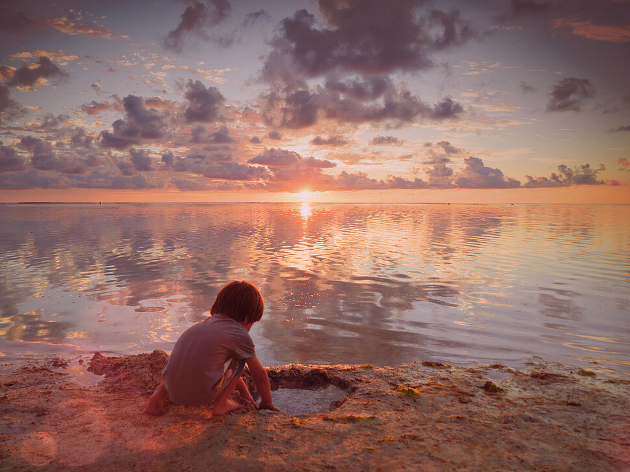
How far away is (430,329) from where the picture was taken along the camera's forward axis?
750 centimetres

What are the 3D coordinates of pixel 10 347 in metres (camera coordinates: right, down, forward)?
(-5.31, 1.96, 6.13)

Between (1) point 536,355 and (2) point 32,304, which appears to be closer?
(1) point 536,355

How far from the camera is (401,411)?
13.3 ft

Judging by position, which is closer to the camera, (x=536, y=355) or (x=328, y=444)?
(x=328, y=444)

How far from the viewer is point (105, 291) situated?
9.88 meters

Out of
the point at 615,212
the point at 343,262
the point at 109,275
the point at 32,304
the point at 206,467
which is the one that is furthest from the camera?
the point at 615,212

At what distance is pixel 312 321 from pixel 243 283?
4126mm

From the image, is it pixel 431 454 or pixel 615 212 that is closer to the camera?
pixel 431 454

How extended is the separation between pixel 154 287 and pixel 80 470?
322 inches

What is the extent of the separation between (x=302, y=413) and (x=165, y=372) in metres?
1.65

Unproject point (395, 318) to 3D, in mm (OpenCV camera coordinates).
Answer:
(1755, 1828, 8102)

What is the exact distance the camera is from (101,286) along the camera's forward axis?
34.3ft

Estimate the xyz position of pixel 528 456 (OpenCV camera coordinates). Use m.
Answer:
(1.84, 1.92, 3.23)

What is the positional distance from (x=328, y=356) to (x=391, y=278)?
6137mm

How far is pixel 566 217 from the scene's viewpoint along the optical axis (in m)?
50.8

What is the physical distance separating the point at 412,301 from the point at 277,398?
18.4 ft

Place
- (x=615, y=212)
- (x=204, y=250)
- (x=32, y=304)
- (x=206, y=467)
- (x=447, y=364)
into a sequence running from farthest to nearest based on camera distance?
1. (x=615, y=212)
2. (x=204, y=250)
3. (x=32, y=304)
4. (x=447, y=364)
5. (x=206, y=467)

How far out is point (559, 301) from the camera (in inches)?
373

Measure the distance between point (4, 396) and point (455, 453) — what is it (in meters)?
4.96

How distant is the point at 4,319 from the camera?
24.7 feet

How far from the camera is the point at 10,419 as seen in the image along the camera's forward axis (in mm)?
3607

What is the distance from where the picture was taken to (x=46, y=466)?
2.89 meters
